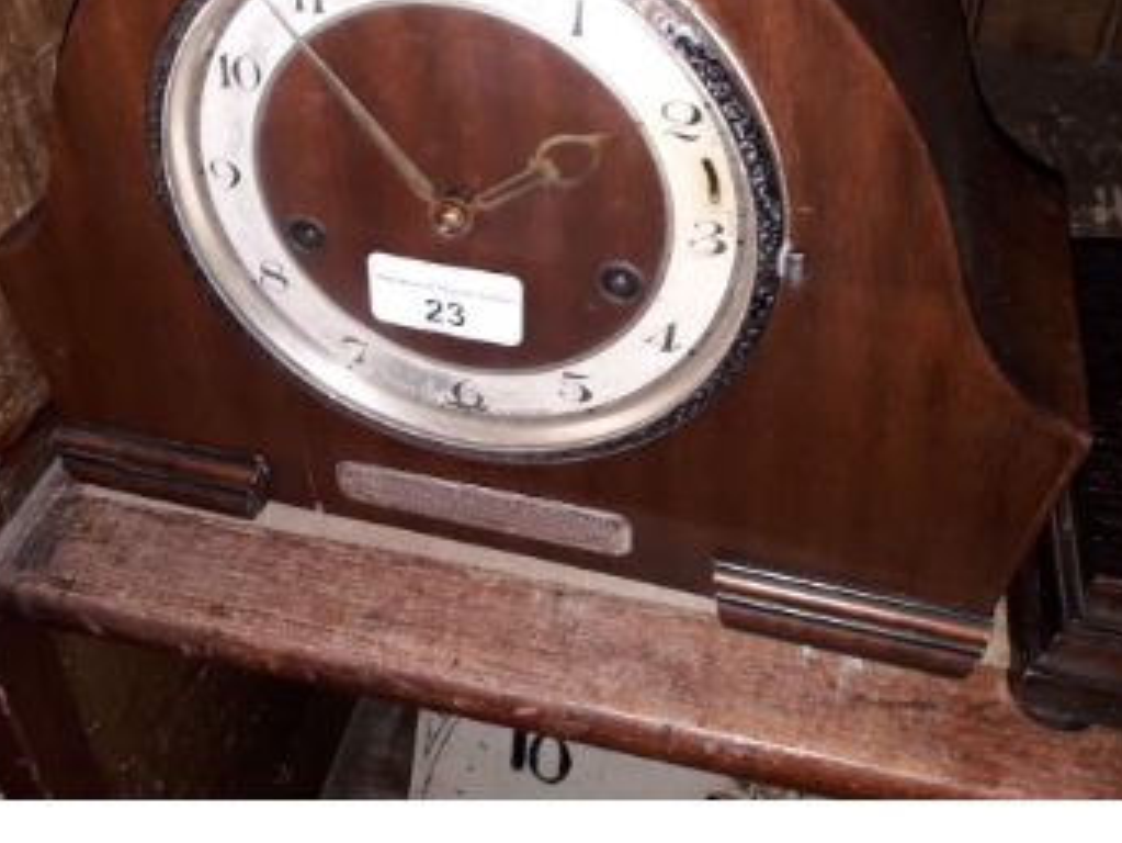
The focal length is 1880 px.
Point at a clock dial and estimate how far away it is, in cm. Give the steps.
Location: (472, 172)
Edges: (189, 1), (748, 344)
Span in the image = √((748 - 189)² + (344 - 1)²) = 656 px
True span ≈ 16.1 cm
Depth = focal length × true span / span in the image = 1880 × 16.1 / 656 = 46.1 cm
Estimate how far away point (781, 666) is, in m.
0.515
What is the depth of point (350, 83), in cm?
45.8
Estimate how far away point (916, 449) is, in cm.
46.9
